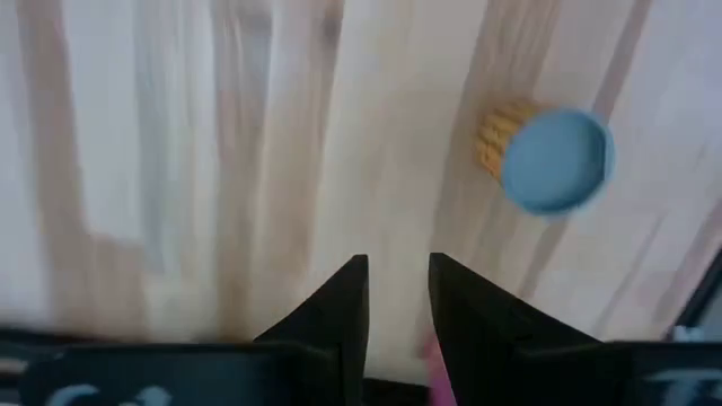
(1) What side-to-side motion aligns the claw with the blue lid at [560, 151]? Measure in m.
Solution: 0.104 meters to the right, approximately.
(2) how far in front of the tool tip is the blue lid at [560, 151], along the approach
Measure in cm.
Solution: Roughly 11.6 centimeters.
